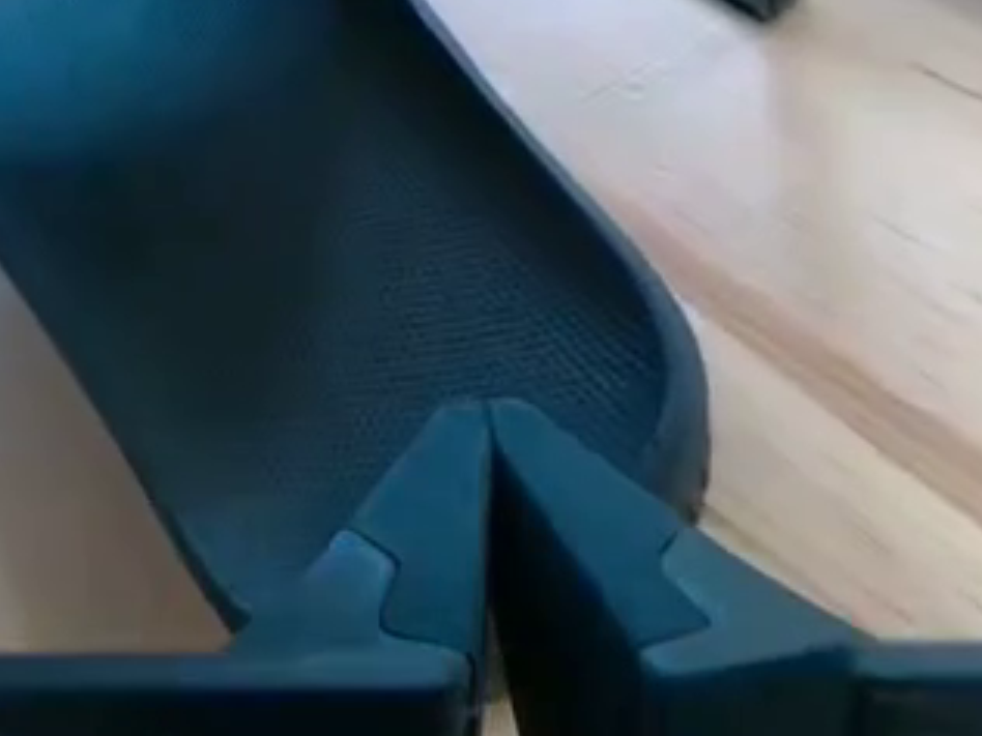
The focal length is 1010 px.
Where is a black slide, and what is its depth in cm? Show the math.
Location: (135, 54)
Endpoints: (63, 351), (455, 50)
Size in the image = sqrt((455 - 63)^2 + (351 - 50)^2) = 494 px
Actual size ≈ 9.2 cm
Distance = focal length * actual size / size in the image = 1010 * 9.2 / 494 = 18.8 cm
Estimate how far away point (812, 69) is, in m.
0.18
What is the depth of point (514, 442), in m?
0.09
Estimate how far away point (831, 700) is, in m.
0.04
